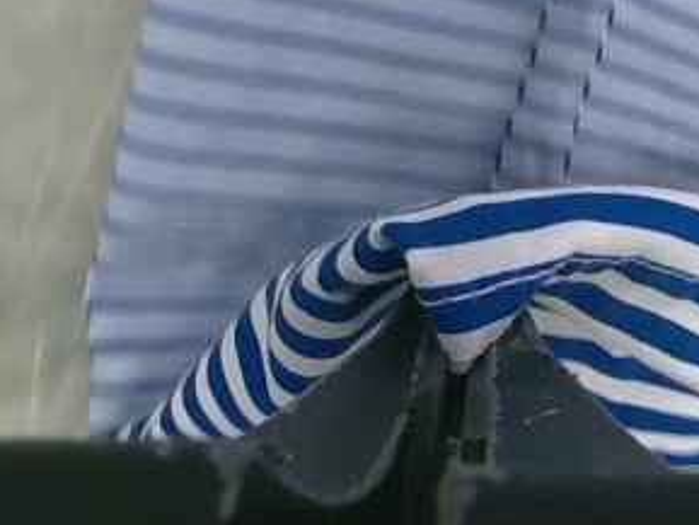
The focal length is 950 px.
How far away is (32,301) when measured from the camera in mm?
225

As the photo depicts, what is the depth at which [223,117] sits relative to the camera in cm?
22.0

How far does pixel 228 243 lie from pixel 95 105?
0.043 m

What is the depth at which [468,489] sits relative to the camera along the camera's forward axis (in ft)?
0.115

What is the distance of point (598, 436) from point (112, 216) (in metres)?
0.161

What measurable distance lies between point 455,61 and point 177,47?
0.066m

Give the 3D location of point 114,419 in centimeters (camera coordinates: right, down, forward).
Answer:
(-5.2, 3.5, 23.2)

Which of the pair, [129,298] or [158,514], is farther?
[129,298]

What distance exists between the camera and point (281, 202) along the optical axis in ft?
0.758

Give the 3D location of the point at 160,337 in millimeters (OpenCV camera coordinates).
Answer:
(-42, 17, 229)

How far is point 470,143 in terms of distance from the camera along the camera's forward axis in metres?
0.241

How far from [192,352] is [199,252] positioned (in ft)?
0.075

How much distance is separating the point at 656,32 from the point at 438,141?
6.5 cm

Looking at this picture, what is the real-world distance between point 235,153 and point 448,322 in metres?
0.121

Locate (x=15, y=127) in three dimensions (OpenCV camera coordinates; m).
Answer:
(-0.069, -0.029, 0.211)

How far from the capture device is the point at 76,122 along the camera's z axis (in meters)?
0.214

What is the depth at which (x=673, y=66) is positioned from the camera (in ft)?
0.801

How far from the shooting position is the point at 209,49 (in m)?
0.214

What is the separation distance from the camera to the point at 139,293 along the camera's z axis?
22.7 cm
